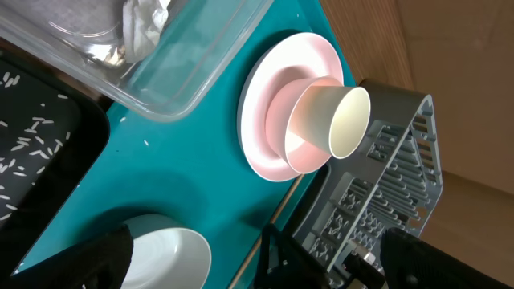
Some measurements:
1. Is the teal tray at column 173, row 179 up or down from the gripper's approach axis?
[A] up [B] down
B
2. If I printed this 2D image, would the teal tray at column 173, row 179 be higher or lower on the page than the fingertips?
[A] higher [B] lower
A
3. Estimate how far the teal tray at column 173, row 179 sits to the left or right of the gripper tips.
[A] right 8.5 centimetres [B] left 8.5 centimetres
B
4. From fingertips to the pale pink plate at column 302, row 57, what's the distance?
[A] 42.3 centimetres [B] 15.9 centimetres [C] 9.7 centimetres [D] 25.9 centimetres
D
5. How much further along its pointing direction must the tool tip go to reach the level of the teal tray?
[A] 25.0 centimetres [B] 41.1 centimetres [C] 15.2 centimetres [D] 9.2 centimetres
C
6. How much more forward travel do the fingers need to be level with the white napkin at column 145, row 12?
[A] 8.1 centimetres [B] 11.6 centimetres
B
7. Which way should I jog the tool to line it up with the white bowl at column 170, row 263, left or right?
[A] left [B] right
A
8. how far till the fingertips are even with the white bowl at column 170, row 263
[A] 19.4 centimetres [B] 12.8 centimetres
B
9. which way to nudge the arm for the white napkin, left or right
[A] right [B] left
B
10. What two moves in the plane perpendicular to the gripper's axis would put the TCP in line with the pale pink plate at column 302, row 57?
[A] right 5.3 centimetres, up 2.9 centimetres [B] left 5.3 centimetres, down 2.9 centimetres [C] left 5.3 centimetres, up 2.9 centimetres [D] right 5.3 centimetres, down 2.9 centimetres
A
